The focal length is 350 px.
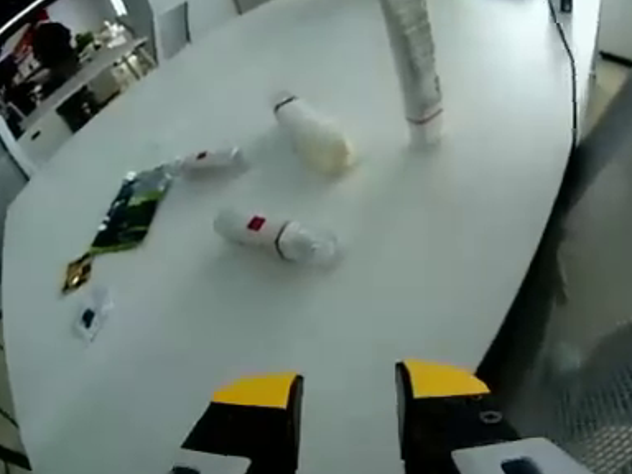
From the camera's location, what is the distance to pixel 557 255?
0.734ft

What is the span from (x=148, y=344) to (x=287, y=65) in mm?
521

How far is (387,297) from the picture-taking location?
252 millimetres

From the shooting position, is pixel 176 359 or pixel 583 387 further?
pixel 176 359

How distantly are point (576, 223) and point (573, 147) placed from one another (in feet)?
0.351

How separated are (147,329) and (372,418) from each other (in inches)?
8.88

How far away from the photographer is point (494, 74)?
38.2 cm

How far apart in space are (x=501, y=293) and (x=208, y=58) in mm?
891

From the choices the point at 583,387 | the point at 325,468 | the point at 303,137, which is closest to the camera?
the point at 583,387

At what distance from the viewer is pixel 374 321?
0.799ft

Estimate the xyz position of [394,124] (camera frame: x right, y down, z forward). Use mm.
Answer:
(88, -128, 376)

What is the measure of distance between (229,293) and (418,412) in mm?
242

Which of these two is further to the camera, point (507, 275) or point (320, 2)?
point (320, 2)

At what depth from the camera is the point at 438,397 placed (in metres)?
0.087

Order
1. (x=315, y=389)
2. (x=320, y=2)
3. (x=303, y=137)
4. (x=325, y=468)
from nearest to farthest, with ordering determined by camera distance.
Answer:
(x=325, y=468), (x=315, y=389), (x=303, y=137), (x=320, y=2)

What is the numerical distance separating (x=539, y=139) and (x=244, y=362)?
34.5cm

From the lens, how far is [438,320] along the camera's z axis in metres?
0.227

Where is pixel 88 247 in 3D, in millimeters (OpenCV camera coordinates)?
(-335, 23, 433)

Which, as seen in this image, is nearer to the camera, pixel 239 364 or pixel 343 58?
pixel 239 364

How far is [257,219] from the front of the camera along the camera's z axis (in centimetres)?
30.3

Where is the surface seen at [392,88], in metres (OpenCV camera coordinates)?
(0.099, -0.197, 0.425)

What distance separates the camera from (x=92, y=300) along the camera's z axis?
0.358 m

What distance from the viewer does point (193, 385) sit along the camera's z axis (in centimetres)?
25.5
